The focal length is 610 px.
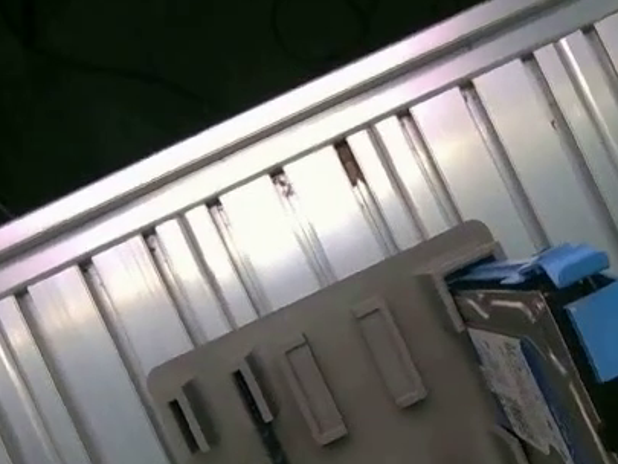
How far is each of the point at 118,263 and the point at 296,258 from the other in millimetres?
101

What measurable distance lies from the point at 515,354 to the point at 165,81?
110.4 cm

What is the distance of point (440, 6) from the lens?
122.1 centimetres

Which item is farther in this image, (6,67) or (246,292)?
(6,67)

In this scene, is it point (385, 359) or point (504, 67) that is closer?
point (385, 359)

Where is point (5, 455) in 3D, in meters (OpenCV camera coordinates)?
(-0.171, 0.126, 0.338)

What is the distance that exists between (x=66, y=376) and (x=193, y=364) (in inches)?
2.92

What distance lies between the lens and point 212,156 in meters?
0.353

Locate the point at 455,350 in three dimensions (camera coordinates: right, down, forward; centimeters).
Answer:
(8.1, 6.5, 32.8)

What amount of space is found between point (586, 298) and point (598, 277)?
0.012 m

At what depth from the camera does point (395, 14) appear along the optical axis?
1.222 m

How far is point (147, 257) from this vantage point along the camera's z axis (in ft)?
1.137

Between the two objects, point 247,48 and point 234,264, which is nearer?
point 234,264

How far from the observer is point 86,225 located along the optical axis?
1.147 ft

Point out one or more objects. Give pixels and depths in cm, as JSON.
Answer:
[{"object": "blue rail", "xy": [595, 322], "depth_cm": 18.1}, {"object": "disk", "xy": [534, 399], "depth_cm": 23.8}]

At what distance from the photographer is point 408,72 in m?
0.363

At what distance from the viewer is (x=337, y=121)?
1.151 feet

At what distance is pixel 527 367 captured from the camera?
0.228m
